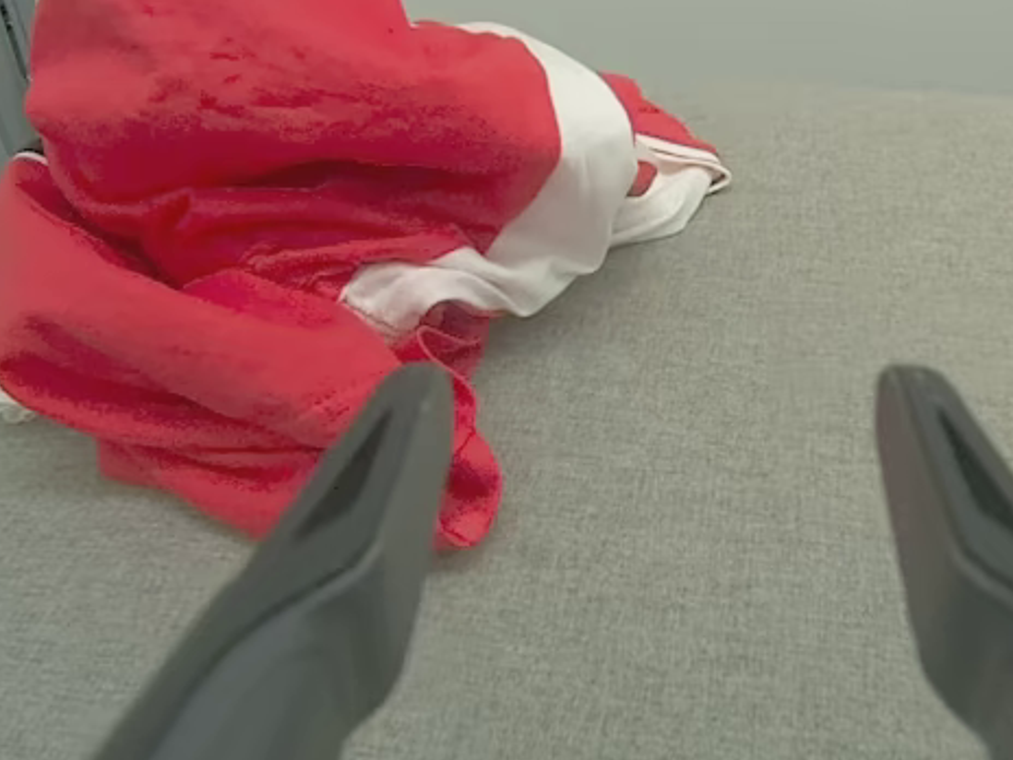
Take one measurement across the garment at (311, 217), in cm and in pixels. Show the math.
Actual size ≈ 13.9 cm
Endpoints: (159, 490), (423, 20)
Size in the image = sqrt((423 - 159)^2 + (490 - 20)^2) = 539 px
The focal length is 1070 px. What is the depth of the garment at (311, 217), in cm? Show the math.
Depth = focal length * actual size / size in the image = 1070 * 13.9 / 539 = 27.6 cm
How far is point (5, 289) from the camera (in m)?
0.26
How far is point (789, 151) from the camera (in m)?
0.43
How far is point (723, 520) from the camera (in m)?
0.26
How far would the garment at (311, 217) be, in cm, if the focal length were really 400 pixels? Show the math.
Depth = focal length * actual size / size in the image = 400 * 13.9 / 539 = 10.3 cm
